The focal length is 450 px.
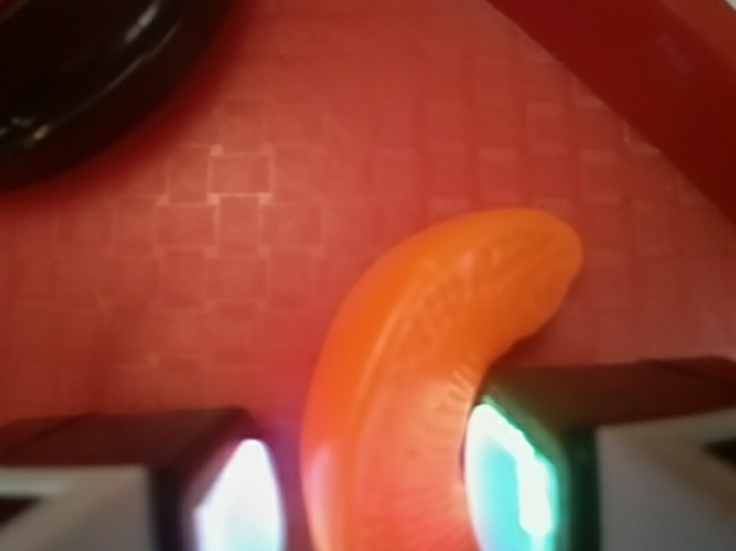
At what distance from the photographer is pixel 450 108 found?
0.08 m

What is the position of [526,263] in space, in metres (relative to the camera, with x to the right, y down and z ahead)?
(0.024, -0.002, 0.067)

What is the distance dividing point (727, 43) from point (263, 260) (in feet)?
0.26

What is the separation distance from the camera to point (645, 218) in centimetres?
7.6

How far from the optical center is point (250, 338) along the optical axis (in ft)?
0.24

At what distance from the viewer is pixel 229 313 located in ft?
0.24

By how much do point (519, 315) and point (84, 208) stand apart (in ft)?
0.24

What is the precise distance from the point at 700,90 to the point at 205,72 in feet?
0.27

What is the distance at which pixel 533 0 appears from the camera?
0.08 m

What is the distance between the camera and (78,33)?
0.213 feet

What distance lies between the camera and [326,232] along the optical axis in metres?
0.07

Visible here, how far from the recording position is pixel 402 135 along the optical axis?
7.7 centimetres

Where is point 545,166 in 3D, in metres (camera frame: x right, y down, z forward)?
(0.031, -0.019, 0.077)

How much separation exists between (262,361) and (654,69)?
8.0 centimetres

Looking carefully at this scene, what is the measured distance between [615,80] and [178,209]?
0.259 ft

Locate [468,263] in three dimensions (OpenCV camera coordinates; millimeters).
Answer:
(15, -2, 64)

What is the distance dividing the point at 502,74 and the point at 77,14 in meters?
0.07

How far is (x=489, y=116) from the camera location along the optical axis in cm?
7.8
